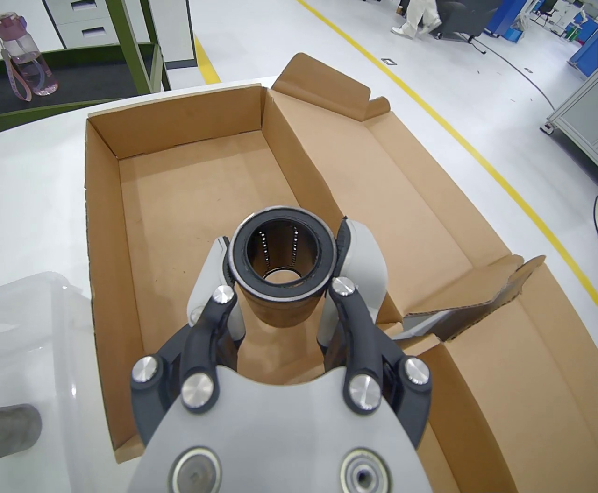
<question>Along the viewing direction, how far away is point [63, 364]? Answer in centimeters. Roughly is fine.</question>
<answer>Maybe 18 centimeters.</answer>
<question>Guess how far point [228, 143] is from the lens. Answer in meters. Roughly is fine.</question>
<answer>The camera is 0.32 meters from point [228, 143].</answer>
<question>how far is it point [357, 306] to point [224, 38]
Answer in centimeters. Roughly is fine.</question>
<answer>I get 236 centimeters.</answer>
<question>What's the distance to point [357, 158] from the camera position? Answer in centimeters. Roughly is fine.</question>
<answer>Somewhere near 29 centimeters.</answer>
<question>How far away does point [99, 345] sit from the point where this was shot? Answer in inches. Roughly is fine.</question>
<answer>I'd estimate 6 inches.</answer>
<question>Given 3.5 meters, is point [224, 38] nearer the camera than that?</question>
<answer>Yes</answer>
